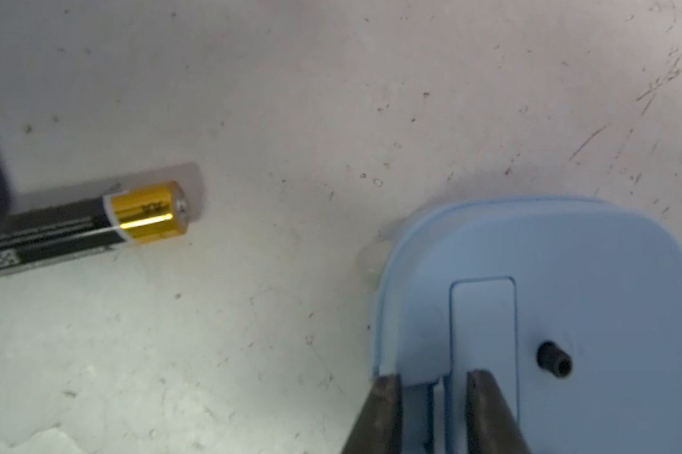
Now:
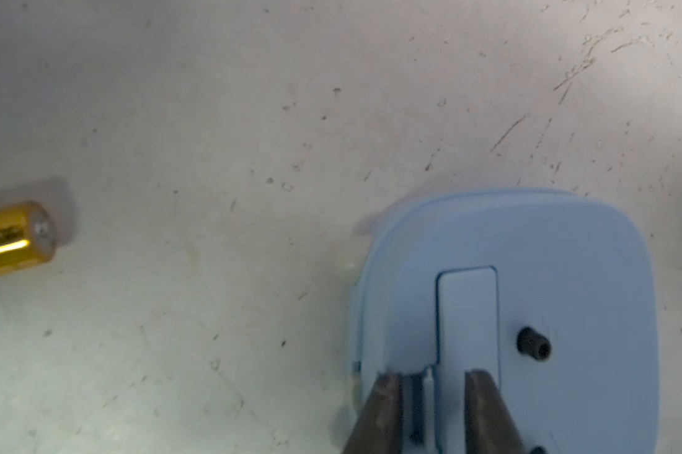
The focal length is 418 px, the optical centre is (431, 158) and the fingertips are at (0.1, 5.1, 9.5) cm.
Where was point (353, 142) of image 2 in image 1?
[439, 144]
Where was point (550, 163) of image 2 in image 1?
[629, 174]
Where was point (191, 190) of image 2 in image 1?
[297, 180]
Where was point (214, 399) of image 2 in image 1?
[308, 371]
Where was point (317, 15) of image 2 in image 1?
[410, 24]
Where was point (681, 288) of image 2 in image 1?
out of view
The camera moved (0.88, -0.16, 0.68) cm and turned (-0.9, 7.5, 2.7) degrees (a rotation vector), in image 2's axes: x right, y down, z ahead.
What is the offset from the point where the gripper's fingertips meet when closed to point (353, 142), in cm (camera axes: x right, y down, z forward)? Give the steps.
Same point in image 1: (439, 144)
Lens distortion: small
Corrected for the turn = (439, 144) rotated by (0.9, -7.5, -2.7) degrees = (383, 138)
Parallax in x = 383 - 353 = 30 px
Pixels from centre = 383 - 431 = -48 px
Depth = (focal length * move right - pixels from centre * move ahead) / parallax = (418 * 0.88 - (-48) * 0.68) / 30 = (367.84 - (-32.64)) / 30 = 400.48 / 30 = 13.3 cm
Right of the camera = (x - centre x) * depth / focal length = (353 - 431) * 13.3 / 418 = -2.5 cm
Down from the camera = (y - centre y) * depth / focal length = (142 - 158) * 13.3 / 418 = -0.5 cm
From the fingertips = (right, down, depth) - fingertips = (-2.5, -0.5, 13.3) - (0.1, 5.1, 9.5) = (-2.6, -5.6, 3.8) cm
Between the fingers? no
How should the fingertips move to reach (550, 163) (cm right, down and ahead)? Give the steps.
Same point in image 1: (629, 174)
Lens distortion: small
Corrected for the turn = (629, 174) rotated by (0.9, -7.5, -2.7) degrees = (566, 159)
Parallax in x = 566 - 550 = 16 px
Pixels from centre = 566 - 431 = 135 px
Depth = (focal length * move right - pixels from centre * move ahead) / parallax = (418 * 0.88 - 135 * 0.68) / 16 = (367.84 - 91.8) / 16 = 276.04 / 16 = 17.3 cm
Right of the camera = (x - centre x) * depth / focal length = (550 - 431) * 17.3 / 418 = 4.9 cm
Down from the camera = (y - centre y) * depth / focal length = (163 - 158) * 17.3 / 418 = 0.2 cm
From the fingertips = (right, down, depth) - fingertips = (4.9, 0.2, 17.3) - (0.1, 5.1, 9.5) = (4.8, -4.9, 7.8) cm
Between the fingers? no
